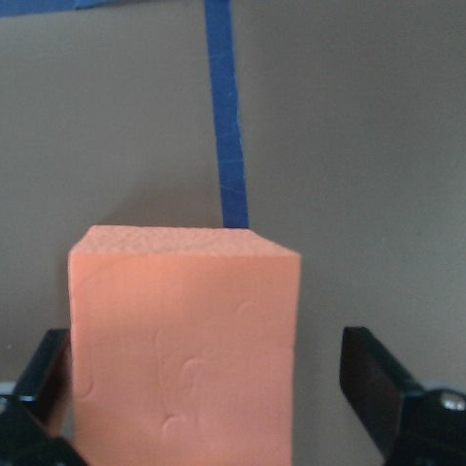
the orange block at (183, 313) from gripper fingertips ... 49 millimeters
